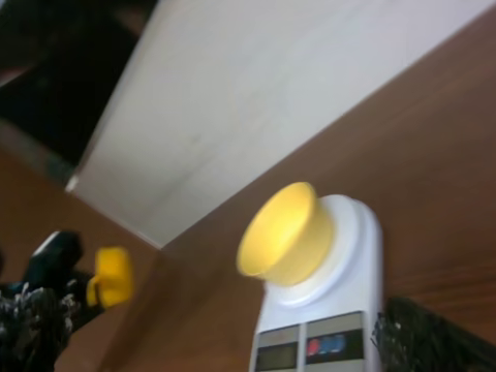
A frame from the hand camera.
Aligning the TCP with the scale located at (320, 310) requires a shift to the right.
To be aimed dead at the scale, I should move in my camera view down.
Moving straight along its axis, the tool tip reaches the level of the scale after 0.17 m.
